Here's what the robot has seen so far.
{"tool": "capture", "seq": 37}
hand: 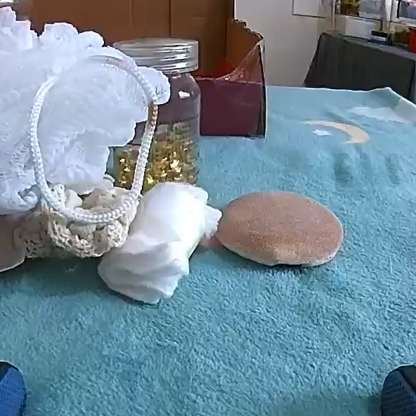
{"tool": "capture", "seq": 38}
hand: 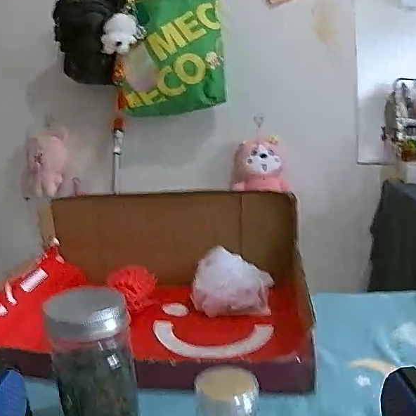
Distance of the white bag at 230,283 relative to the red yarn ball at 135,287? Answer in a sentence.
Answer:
Going straight from the red yarn ball at 135,287 to the white bag at 230,283 covers 11.7cm.
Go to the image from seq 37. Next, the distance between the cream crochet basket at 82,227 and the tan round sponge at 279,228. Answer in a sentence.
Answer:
Taking depth into account, the cream crochet basket at 82,227 and the tan round sponge at 279,228 are 7.6cm apart.
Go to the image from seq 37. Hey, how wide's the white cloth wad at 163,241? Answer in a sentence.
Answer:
The span of the white cloth wad at 163,241 from edge to edge is 2.3cm.
